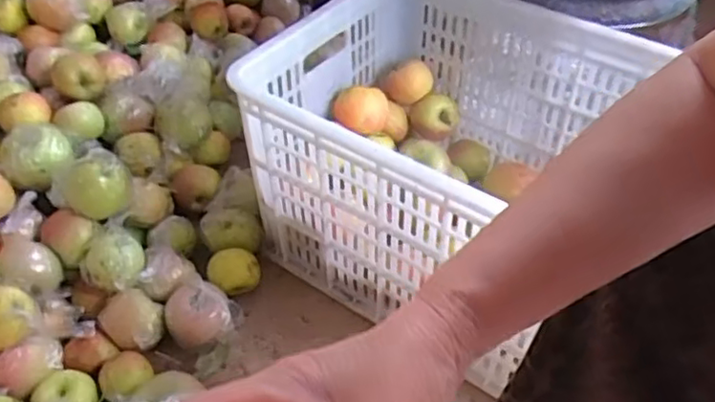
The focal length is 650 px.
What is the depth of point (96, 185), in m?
0.825
